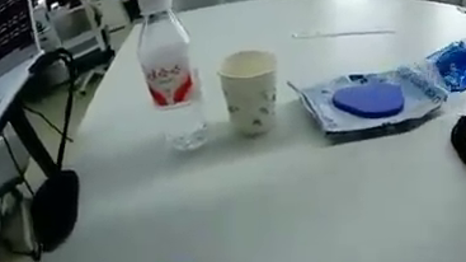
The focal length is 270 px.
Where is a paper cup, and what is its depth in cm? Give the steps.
Location: (252, 113)
Edge pixels: (224, 93), (274, 93)
Apparent span = 274 - 224 = 50 px
Actual span ≈ 5.2 cm
Distance = focal length * actual span / apparent span = 270 * 5.2 / 50 = 28.1 cm
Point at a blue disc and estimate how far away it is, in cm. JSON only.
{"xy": [376, 99], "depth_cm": 32.7}
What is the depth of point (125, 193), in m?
0.256
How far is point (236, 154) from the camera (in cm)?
28.7
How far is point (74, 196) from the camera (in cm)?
24.5
